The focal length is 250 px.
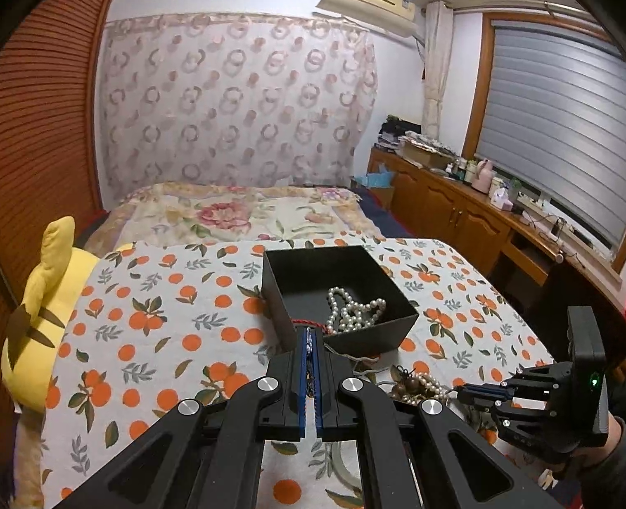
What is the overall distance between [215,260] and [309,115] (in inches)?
75.91

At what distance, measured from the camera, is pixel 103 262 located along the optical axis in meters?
0.291

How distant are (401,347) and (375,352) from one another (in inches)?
1.61

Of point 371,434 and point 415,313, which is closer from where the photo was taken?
point 371,434

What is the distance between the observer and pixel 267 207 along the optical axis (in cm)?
121.8

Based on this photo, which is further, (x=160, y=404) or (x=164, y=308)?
(x=164, y=308)

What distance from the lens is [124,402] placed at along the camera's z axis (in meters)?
0.149

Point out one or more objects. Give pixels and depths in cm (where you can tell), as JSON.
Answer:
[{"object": "floral cover", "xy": [243, 213], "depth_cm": 112.8}, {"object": "pearl necklace", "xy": [353, 310]}, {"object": "black open box", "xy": [338, 287], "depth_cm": 33.4}, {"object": "yellow plush toy", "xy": [45, 304]}]

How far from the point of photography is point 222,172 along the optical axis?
75.83 inches

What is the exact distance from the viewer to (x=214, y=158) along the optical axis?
1837 mm

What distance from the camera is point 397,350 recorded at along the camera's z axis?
0.850 ft

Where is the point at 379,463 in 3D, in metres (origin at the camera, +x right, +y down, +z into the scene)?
(0.016, 0.047, 0.042)

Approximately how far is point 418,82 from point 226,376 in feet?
8.881

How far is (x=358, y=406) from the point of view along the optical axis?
0.066 meters

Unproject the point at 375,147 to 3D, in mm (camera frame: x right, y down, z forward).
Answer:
(585, -1018, 2209)

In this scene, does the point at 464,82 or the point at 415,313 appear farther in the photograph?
the point at 464,82

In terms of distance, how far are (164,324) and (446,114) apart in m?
2.412

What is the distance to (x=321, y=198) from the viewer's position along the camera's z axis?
55.29 inches
